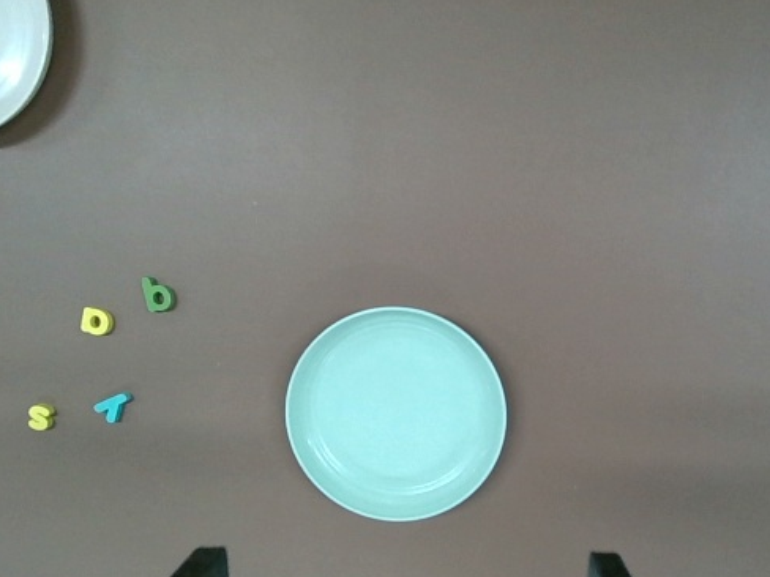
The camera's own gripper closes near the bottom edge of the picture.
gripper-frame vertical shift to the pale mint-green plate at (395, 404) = down by 0.04 metres
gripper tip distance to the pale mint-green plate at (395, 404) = 0.41 metres
